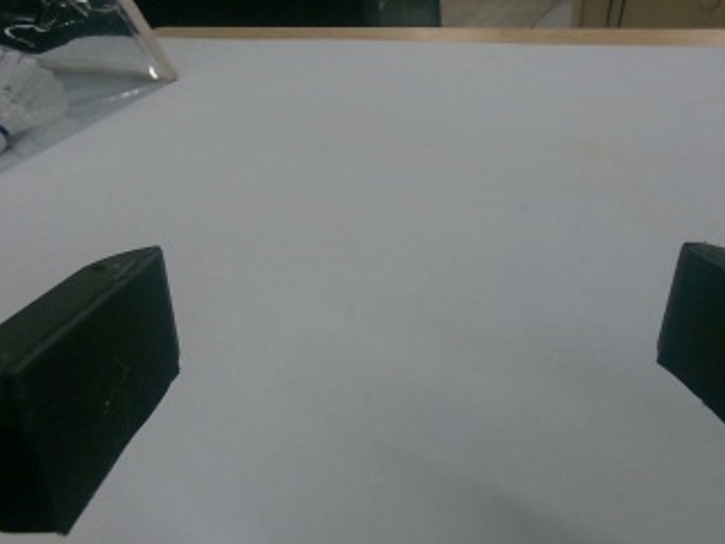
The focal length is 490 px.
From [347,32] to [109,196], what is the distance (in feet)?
1.141

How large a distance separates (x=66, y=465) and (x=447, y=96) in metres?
0.326

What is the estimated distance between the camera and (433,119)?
12.45 inches

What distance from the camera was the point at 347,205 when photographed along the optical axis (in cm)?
25.9

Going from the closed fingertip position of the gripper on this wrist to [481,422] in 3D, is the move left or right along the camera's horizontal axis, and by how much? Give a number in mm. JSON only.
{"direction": "right", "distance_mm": 24}

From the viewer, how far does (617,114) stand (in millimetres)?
280

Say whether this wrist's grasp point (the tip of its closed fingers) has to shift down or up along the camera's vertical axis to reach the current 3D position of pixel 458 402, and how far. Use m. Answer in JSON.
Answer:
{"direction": "down", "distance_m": 0.037}

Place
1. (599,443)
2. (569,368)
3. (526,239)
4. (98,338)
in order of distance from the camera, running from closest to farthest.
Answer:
(98,338), (599,443), (569,368), (526,239)

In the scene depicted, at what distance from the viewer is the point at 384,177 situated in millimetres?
274

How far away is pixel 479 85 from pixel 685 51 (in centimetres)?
14.3

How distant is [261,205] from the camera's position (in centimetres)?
27.4

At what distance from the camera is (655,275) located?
0.184 m

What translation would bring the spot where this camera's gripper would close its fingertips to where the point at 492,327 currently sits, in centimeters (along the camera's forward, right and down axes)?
(6.9, 3.5, 1.4)

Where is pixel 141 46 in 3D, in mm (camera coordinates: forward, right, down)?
(445, -196, -201)

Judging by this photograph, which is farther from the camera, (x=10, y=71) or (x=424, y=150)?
(x=10, y=71)

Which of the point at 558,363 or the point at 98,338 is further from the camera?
the point at 558,363

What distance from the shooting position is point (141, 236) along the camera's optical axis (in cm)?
27.1

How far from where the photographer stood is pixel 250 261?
0.779 feet

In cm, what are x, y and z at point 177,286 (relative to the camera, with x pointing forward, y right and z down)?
(23.3, -8.6, 0.7)

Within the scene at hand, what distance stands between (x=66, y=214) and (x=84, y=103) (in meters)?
0.202

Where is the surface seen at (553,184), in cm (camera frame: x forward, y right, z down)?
(24.0, 9.5, -4.3)

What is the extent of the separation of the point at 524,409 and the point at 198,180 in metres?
0.239

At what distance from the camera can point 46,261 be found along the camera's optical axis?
268 millimetres

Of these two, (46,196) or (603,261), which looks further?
(46,196)

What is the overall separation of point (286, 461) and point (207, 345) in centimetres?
6.6

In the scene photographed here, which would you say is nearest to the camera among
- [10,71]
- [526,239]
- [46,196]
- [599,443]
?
[599,443]

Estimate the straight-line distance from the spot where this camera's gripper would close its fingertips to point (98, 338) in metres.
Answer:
0.066
